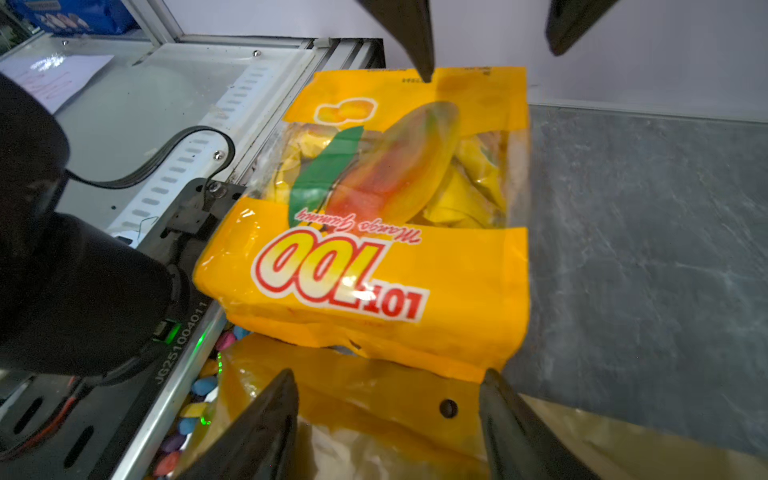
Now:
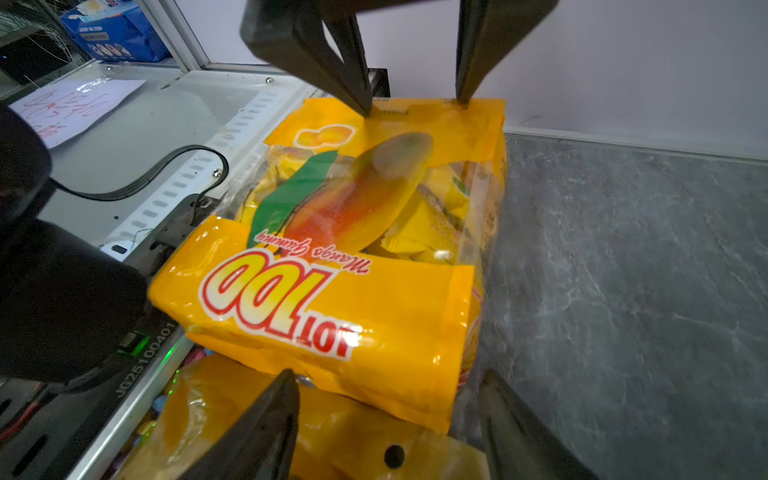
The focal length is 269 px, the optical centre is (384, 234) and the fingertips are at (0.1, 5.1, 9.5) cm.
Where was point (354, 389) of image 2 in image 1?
[408, 352]
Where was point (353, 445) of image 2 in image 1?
[407, 402]
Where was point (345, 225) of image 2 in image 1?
[387, 199]
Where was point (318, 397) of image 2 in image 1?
[362, 365]
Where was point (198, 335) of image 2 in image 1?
[241, 316]
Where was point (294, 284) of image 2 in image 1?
[351, 258]
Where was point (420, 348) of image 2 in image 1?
[487, 305]
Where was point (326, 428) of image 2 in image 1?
[378, 390]
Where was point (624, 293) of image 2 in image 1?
[632, 247]
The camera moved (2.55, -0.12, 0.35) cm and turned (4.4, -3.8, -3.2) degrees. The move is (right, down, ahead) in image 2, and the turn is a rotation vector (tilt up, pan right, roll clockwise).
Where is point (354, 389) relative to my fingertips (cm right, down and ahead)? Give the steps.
Same point in image 1: (408, 352)
Lens distortion: small
Corrected for the turn = (408, 352) rotated by (-4.4, 3.8, 3.2) degrees = (420, 380)
Shift in x = 420 - 354 = 66 px
Pixels from centre = 420 - 384 = 36 px
Depth = (focal length * move right - pixels from centre * move ahead) / shift = (269 * 2.55 - 36 * 0.35) / 66 = (685.95 - 12.6) / 66 = 673.35 / 66 = 10.2 cm
Right of the camera: about -1.1 cm
Down from the camera: about 5.5 cm
From the fingertips = (right, down, depth) - fingertips = (-1.1, 5.5, 10.2) - (0.1, 5.1, 9.5) = (-1.2, 0.4, 0.7) cm
Between the fingers? yes
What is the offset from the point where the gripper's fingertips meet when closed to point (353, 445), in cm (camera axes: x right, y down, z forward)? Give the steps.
Same point in image 1: (407, 402)
Lens distortion: small
Corrected for the turn = (407, 402) rotated by (-4.4, 3.8, 3.2) degrees = (416, 435)
Shift in x = 416 - 353 = 63 px
Pixels from centre = 416 - 384 = 32 px
Depth = (focal length * move right - pixels from centre * move ahead) / shift = (269 * 2.55 - 32 * 0.35) / 63 = (685.95 - 11.2) / 63 = 674.75 / 63 = 10.7 cm
Right of the camera: about -1.3 cm
Down from the camera: about 7.8 cm
From the fingertips = (right, down, depth) - fingertips = (-1.3, 7.8, 10.7) - (0.1, 5.1, 9.5) = (-1.4, 2.7, 1.2) cm
Between the fingers? no
